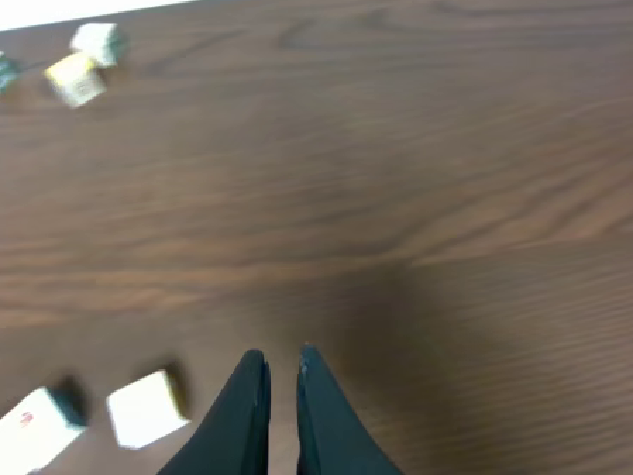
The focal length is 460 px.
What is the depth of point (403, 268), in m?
0.326
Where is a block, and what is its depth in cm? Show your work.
Pixel: (145, 416)
Endpoints: (114, 426), (175, 397)
Apparent size = sqrt((175 - 114)^2 + (426 - 397)^2) = 68 px
Physical size ≈ 3.7 cm
Distance = focal length * physical size / apparent size = 460 * 3.7 / 68 = 25.0 cm
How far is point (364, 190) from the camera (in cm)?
36.2
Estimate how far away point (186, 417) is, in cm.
28.5
